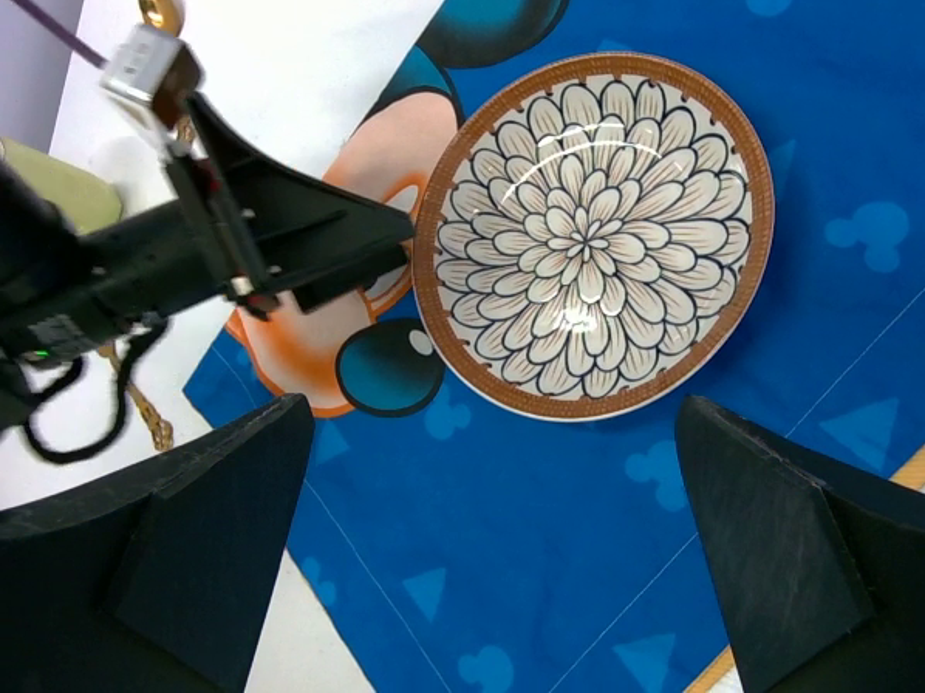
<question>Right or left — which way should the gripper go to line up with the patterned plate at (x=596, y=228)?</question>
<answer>right</answer>
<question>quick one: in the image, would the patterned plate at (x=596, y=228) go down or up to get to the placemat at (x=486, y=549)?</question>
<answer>down</answer>
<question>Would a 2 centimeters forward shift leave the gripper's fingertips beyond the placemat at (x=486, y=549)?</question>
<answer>no</answer>
